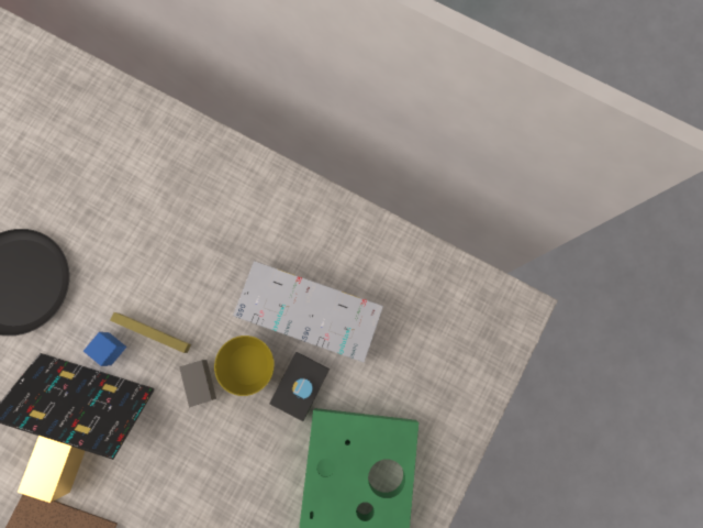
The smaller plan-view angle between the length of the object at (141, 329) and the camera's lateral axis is 23 degrees.
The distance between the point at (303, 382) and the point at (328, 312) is 10.3 centimetres.
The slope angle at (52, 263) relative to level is 1 degree.
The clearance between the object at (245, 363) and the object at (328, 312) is 1.7 centimetres.
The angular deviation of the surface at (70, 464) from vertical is 0 degrees.
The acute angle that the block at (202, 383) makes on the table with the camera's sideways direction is 73 degrees.
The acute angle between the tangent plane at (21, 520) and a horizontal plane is 12 degrees.
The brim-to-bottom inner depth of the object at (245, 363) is 3.0 centimetres.
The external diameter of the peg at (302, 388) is 2.6 centimetres.
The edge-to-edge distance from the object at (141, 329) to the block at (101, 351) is 1.7 centimetres.
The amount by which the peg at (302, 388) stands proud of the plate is 0.6 centimetres.
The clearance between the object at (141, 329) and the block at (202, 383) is 1.7 centimetres.
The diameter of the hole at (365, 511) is 2.4 centimetres.
